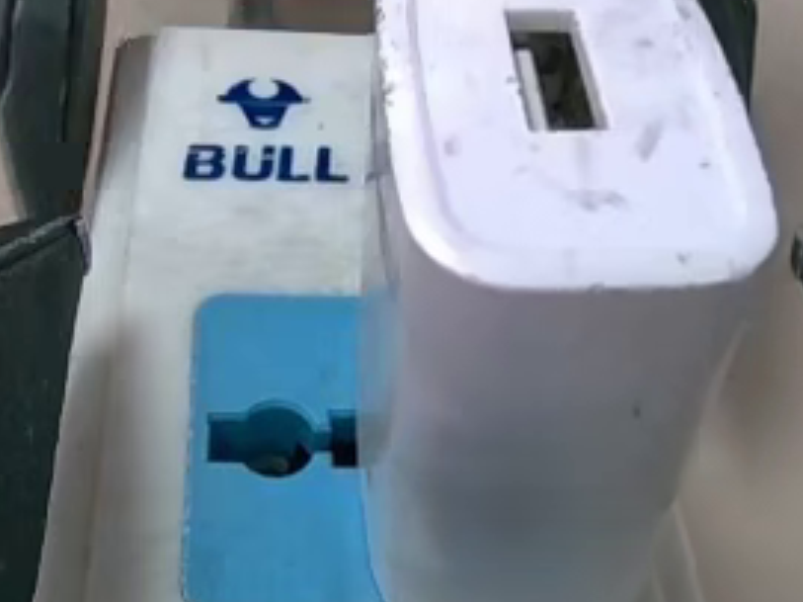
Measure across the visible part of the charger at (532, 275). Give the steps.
Physical size ≈ 2.5 cm
Edges: (391, 271), (755, 283)
Size in the image = sqrt((755 - 391)^2 + (283 - 271)^2) = 364 px
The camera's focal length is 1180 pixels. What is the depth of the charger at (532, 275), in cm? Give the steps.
Distance = focal length * physical size / size in the image = 1180 * 2.5 / 364 = 8.1 cm
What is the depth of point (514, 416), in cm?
8.4
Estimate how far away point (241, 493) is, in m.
0.106
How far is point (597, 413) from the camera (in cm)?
8.5
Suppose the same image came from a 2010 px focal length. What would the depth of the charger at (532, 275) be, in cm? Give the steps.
Distance = focal length * physical size / size in the image = 2010 * 2.5 / 364 = 13.8 cm
